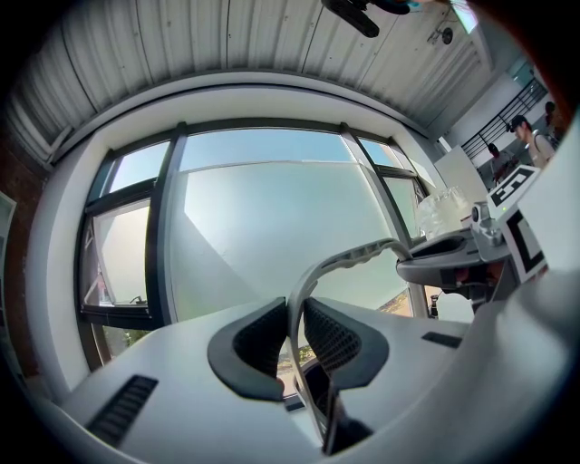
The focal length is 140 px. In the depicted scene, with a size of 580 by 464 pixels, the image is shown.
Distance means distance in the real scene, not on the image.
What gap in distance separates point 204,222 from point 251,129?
96.6 centimetres

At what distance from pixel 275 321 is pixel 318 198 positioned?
93.6 centimetres

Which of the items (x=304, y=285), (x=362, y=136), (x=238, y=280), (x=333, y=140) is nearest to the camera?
(x=304, y=285)

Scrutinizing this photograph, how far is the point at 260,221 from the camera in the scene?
0.80 metres

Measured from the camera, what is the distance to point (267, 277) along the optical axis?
709 millimetres

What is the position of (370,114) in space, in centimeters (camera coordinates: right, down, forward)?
(90.9, -132.8, 115.8)

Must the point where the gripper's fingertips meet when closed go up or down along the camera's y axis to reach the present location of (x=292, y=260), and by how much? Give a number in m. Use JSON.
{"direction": "down", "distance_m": 0.121}

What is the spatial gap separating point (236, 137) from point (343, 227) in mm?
1150

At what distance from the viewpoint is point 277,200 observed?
873 millimetres

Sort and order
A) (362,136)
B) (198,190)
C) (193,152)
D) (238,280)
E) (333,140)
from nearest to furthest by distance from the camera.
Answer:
(238,280) → (198,190) → (193,152) → (333,140) → (362,136)

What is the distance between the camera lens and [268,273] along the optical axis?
718 mm

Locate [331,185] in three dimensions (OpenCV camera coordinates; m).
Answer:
(0.314, -0.350, 1.016)

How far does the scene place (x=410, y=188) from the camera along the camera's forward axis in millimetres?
1312

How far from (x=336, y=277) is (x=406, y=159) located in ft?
6.18

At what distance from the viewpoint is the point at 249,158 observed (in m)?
0.95

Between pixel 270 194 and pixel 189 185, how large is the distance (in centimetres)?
56.3

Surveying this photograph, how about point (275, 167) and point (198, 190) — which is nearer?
point (198, 190)

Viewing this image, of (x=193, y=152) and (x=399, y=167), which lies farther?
(x=399, y=167)

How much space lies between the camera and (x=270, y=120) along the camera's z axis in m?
1.10

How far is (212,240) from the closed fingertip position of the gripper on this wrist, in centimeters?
74.9

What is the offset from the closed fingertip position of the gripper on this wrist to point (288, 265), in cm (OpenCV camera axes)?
(-2.1, 14.4, 64.5)

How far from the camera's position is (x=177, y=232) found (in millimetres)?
673

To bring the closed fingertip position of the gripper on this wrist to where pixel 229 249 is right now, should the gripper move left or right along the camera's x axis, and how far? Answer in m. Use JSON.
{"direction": "left", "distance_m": 0.346}

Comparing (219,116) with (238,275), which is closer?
(238,275)

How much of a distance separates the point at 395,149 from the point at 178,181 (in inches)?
99.77

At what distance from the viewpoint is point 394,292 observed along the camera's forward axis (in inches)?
33.19

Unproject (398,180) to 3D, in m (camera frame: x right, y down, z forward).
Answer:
(1.213, -0.558, 1.266)
